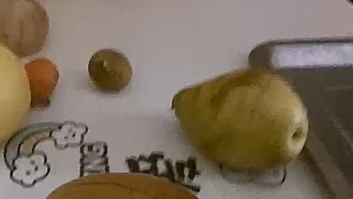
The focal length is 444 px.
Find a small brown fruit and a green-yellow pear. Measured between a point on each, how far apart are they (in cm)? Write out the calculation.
Small brown fruit: at (110, 69), depth ≈ 27.2 cm
Green-yellow pear: at (244, 119), depth ≈ 20.1 cm
Offset across the image ≈ 7.3 cm
Depth offset = 27.2 - 20.1 = 7.1 cm
Total distance = sqrt(offset across the image^2 + depth offset^2) = sqrt(7.3^2 + 7.1^2) = 10.2 cm
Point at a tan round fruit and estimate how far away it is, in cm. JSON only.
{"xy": [15, 26], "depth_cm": 29.7}
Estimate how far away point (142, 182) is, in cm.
13.0
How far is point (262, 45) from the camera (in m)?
0.330
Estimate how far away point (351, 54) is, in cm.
33.6
